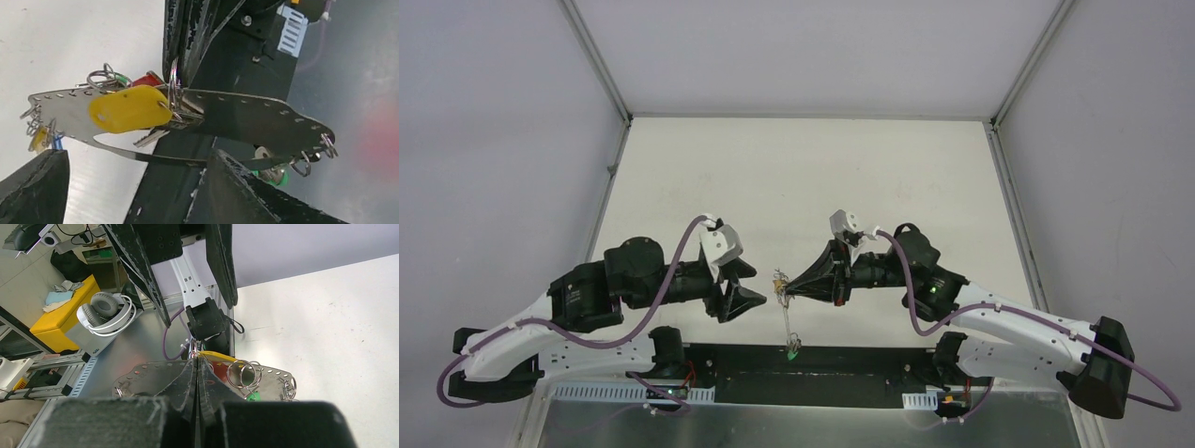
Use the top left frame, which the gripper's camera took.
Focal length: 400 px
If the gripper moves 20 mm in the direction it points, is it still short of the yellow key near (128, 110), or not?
yes
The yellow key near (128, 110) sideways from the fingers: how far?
4 mm left, approximately.
